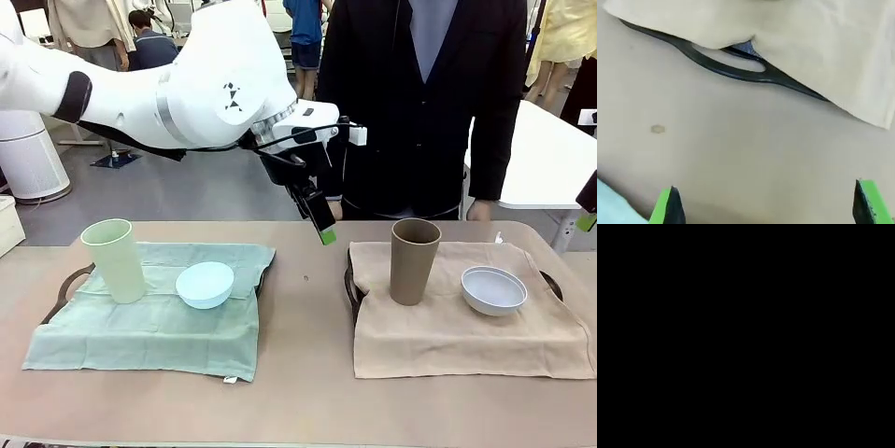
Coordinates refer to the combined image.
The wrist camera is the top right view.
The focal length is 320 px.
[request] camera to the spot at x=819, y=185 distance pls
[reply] 35.3 cm
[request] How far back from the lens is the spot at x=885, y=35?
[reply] 33.7 cm
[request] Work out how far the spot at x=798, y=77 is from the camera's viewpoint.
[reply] 33.1 cm
